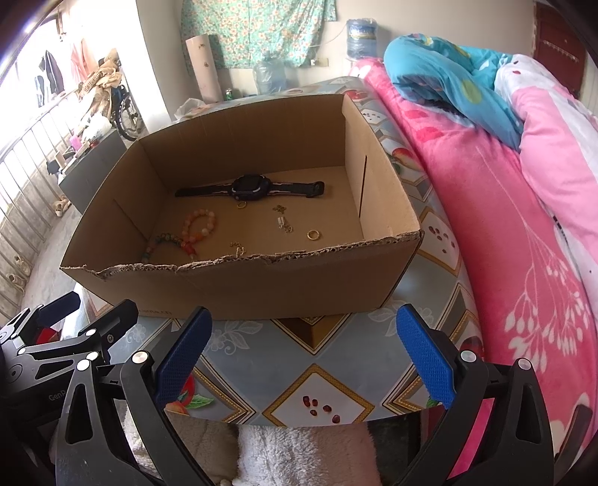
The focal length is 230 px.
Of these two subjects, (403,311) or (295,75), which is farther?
(295,75)

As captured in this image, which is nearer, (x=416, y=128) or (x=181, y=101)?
(x=416, y=128)

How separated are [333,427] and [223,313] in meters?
0.14

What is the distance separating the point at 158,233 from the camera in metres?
0.28

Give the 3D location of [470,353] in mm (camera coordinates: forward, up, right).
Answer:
(62, -40, 61)

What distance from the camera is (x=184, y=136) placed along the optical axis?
0.26 m

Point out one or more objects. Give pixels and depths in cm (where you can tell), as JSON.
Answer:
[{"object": "black watch", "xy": [250, 187], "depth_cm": 28.6}, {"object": "open cardboard box", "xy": [262, 284], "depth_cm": 13.6}, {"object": "orange bead bracelet", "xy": [200, 224]}, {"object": "multicoloured bead bracelet", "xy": [165, 243]}, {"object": "fluffy white fabric", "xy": [299, 456]}]

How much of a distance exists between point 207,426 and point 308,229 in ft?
0.77

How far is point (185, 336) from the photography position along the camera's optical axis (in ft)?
0.26

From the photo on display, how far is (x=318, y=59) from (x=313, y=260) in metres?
2.12

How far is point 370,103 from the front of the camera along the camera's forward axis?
414mm

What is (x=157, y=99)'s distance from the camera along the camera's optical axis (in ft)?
3.98

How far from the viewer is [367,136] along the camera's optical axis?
0.570ft

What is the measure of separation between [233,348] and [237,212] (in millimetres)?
166

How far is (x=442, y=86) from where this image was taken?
311mm

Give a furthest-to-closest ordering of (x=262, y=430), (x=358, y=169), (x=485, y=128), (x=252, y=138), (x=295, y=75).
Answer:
(x=295, y=75) → (x=485, y=128) → (x=252, y=138) → (x=358, y=169) → (x=262, y=430)

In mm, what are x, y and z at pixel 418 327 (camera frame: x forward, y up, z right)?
(85, -34, 48)

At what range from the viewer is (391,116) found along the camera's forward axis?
407 mm
